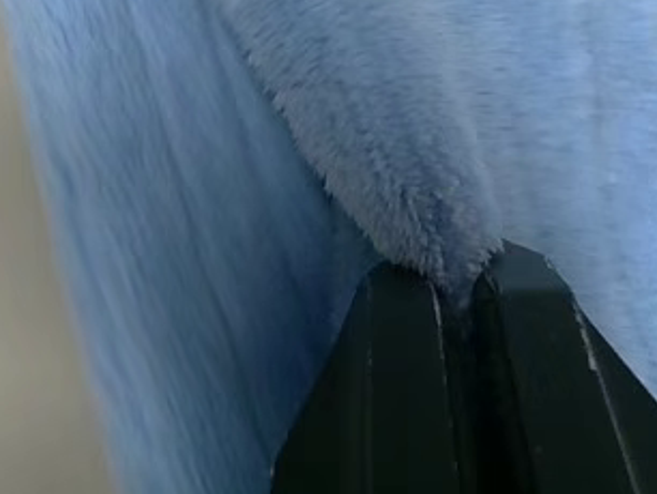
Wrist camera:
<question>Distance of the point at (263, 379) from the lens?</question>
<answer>Looks like 8.9 cm.</answer>
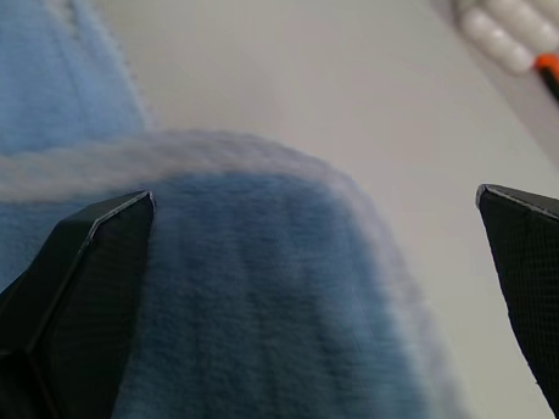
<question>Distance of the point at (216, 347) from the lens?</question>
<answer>Looks like 10.3 cm.</answer>
